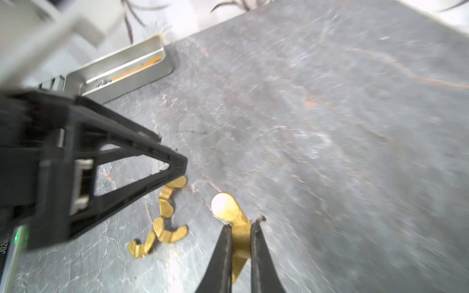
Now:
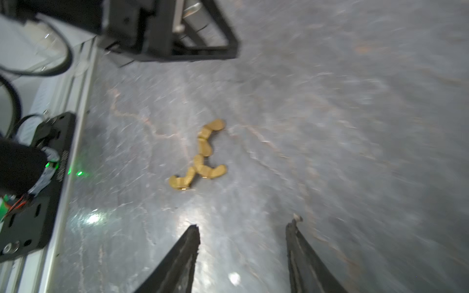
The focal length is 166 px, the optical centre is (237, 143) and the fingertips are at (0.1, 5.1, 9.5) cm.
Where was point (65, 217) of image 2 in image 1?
out of view
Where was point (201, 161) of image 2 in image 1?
[162, 224]
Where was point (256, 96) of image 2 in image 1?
[218, 149]
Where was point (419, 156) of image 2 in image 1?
[357, 210]
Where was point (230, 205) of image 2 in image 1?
[190, 271]
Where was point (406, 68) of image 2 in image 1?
[345, 123]
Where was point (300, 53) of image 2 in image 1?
[258, 105]
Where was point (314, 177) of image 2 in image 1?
[269, 235]
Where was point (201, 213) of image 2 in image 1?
[161, 282]
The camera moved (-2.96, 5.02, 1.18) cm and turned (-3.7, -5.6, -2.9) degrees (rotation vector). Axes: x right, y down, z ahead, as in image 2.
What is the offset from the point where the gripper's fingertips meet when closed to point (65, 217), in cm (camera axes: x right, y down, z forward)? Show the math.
In image 1: out of view, so can't triangulate
Depth ≈ 21.1 cm
Right of the camera ≈ -22.0 cm
Down from the camera ≈ 8.9 cm
From the fingertips = (right, down, depth) - fingertips = (-22.0, 8.9, 21.1) - (0.1, 5.1, 9.5) = (-22.1, 3.8, 11.6) cm
Would the fingertips close on that exact spot? no
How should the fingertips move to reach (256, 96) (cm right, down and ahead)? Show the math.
In image 1: (218, 149)
Lens distortion: small, but non-square pixels can throw off triangulation
Depth ≈ 22.1 cm
Right of the camera ≈ 2.6 cm
Down from the camera ≈ -5.8 cm
From the fingertips = (right, down, depth) - fingertips = (2.6, -5.8, 22.1) - (0.1, 5.1, 9.5) = (2.5, -10.9, 12.6) cm
Would the fingertips close on that exact spot? no
